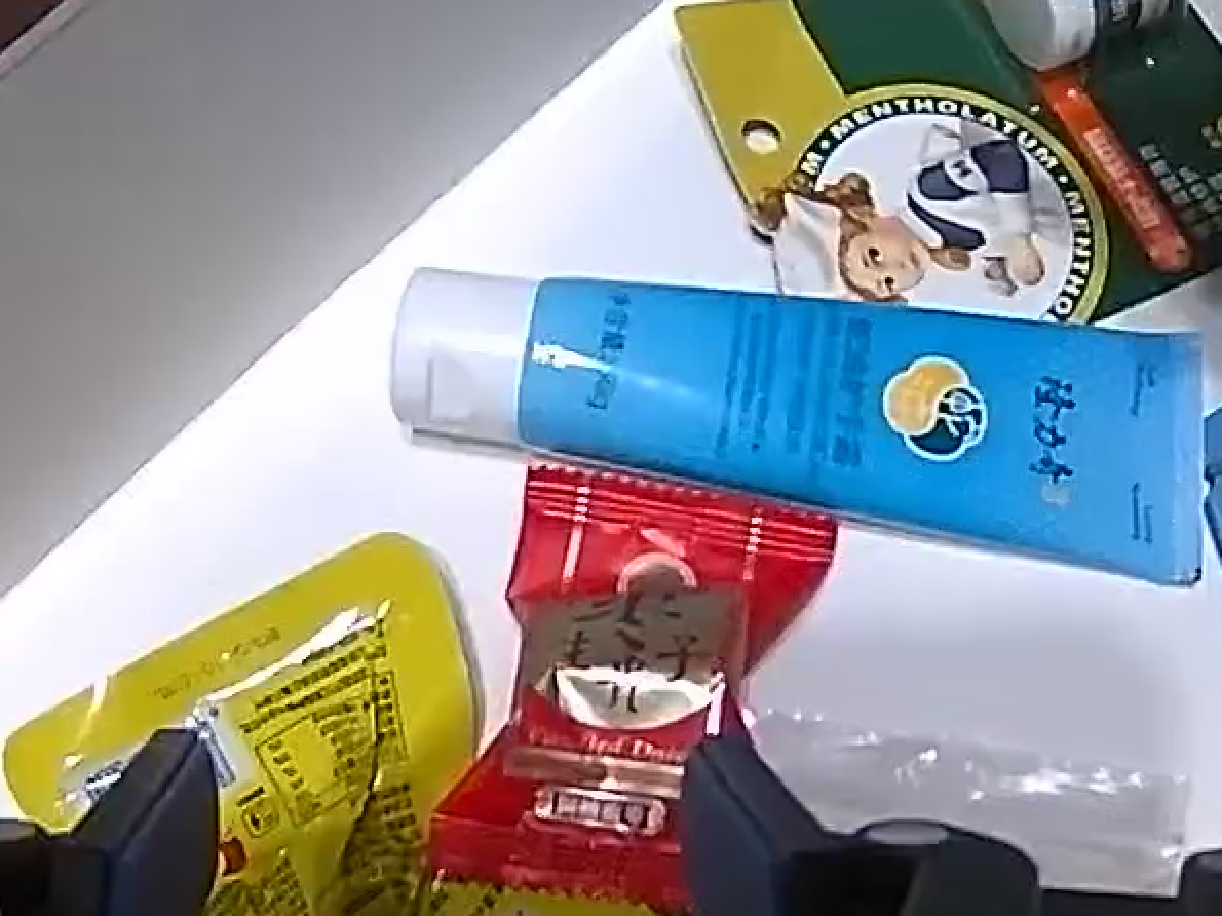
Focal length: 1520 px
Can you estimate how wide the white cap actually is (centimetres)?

2.2 centimeters

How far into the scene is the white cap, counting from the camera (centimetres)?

25.2 centimeters

